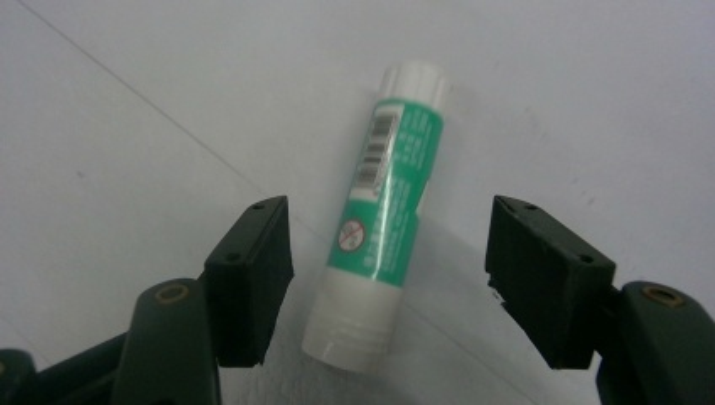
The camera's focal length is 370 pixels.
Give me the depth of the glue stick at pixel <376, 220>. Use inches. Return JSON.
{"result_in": 4.3}
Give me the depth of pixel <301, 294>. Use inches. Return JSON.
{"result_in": 5.1}
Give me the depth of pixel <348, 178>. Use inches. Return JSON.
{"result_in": 5.4}
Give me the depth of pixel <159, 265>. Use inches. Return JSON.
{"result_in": 5.2}
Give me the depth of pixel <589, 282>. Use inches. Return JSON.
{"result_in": 2.6}
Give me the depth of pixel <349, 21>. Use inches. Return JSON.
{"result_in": 5.9}
